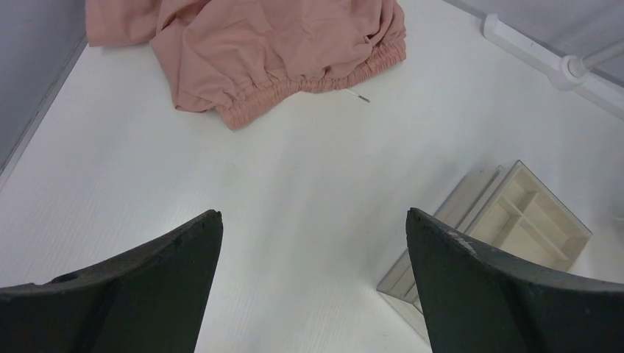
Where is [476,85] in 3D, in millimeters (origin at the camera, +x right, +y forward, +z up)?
(270, 535, 155)

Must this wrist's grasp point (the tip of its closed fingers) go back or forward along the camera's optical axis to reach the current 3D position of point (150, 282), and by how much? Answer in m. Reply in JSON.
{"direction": "back", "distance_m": 0.066}

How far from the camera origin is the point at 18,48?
0.352 metres

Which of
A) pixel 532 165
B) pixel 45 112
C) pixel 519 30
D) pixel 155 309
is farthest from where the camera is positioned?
pixel 519 30

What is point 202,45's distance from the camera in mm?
386

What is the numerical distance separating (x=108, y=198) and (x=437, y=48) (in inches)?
21.13

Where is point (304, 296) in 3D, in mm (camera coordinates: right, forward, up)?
(-16, 409, -153)

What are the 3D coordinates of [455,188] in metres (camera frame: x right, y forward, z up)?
(0.212, 0.485, -0.017)

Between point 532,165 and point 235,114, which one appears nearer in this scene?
point 235,114

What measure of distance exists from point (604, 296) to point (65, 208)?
46.6 cm

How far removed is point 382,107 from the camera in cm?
48.7

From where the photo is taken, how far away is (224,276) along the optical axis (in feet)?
1.288

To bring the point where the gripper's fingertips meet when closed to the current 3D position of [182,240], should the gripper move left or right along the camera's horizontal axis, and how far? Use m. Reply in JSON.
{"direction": "left", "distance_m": 0.042}

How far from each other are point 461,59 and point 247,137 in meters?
0.384

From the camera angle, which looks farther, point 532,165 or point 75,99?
point 532,165

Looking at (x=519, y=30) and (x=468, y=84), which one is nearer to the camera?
(x=468, y=84)

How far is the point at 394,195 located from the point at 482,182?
0.120 m

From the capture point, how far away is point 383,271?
439mm

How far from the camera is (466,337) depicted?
0.089m

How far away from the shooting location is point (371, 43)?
41.9cm

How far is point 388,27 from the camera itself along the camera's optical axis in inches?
18.45

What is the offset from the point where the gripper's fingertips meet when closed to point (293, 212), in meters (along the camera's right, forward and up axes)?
(-0.029, 0.277, -0.029)

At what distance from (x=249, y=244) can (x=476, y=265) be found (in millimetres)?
353

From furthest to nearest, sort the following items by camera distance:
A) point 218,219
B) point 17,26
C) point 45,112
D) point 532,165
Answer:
point 532,165
point 45,112
point 17,26
point 218,219

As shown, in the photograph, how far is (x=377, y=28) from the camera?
1.484 ft

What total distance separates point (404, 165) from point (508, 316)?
0.419 metres

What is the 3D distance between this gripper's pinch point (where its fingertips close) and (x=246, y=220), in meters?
0.279
